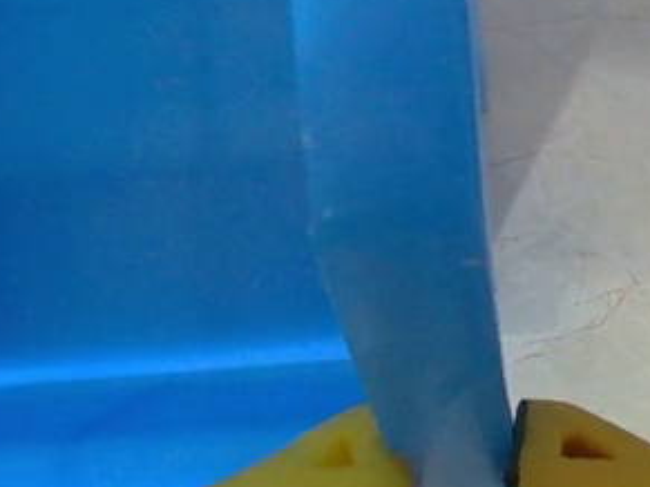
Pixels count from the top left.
Determine whether the surface at [501, 36] or the containers at [387, 106] is closer to the camera.
[A] the surface at [501, 36] [B] the containers at [387, 106]
=> [B] the containers at [387, 106]
Measure the surface at [34, 273] to the containers at [387, 106], straight line.
[A] 23.1 cm [B] 66.3 cm [C] 39.1 cm [D] 13.6 cm
=> [D] 13.6 cm
Quick one: depth of the surface at [148, 179]?
[A] 61.0 cm [B] 32.4 cm [C] 17.2 cm
=> [C] 17.2 cm
Checking: how far is the surface at [65, 441] from my camera right now?
[A] 8.1 cm [B] 30.6 cm [C] 59.3 cm [D] 15.8 cm
=> [D] 15.8 cm
How far is the surface at [34, 273] from where the picture was taken?
[A] 8.4 cm [B] 17.6 cm
=> [B] 17.6 cm
How far do you reckon the surface at [65, 441] is from the surface at [570, 199]?
[A] 4.3 cm [B] 2.8 cm [C] 9.6 cm [D] 6.4 cm
=> [C] 9.6 cm
the surface at [550, 175] further than 30 cm from cam
[A] Yes [B] No
=> [B] No
In this picture, how far from the camera is the surface at [242, 139]?
[A] 4.0 cm [B] 2.0 cm [C] 8.2 cm [D] 16.8 cm
=> [D] 16.8 cm
